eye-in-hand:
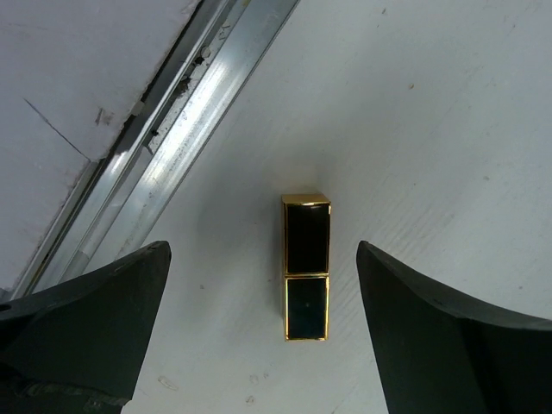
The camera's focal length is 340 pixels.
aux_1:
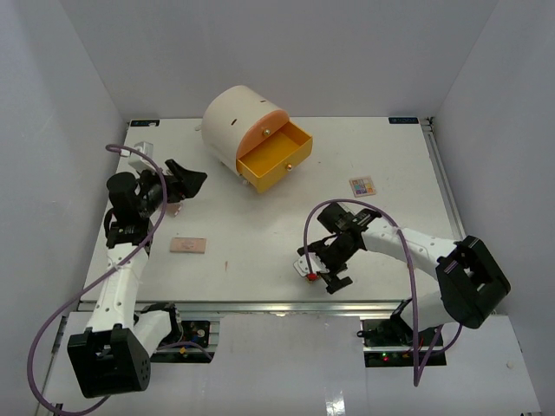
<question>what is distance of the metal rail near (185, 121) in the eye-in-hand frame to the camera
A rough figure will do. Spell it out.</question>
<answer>seven inches</answer>
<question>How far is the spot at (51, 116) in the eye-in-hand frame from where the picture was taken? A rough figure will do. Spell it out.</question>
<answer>six inches</answer>
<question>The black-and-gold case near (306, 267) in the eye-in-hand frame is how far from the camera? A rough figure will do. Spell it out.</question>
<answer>seven inches</answer>
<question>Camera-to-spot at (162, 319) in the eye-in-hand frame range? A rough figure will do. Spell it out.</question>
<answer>eight inches</answer>
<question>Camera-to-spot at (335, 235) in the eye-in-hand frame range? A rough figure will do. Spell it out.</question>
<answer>seven inches</answer>
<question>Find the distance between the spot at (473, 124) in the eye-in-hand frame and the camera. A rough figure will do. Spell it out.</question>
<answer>seven inches</answer>
